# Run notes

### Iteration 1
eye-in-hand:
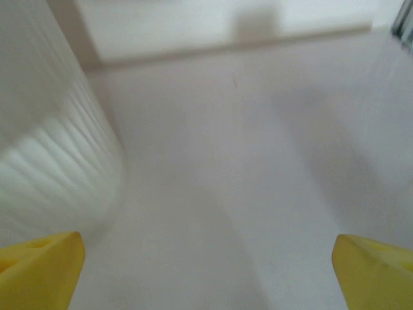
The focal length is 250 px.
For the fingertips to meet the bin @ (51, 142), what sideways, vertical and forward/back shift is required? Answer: Left by 10.5 centimetres; up by 0.4 centimetres; forward by 8.4 centimetres

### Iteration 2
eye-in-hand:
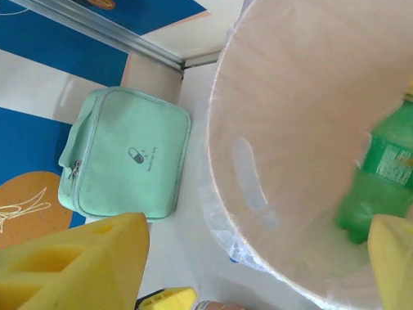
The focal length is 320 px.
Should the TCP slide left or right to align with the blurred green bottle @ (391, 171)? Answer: Right
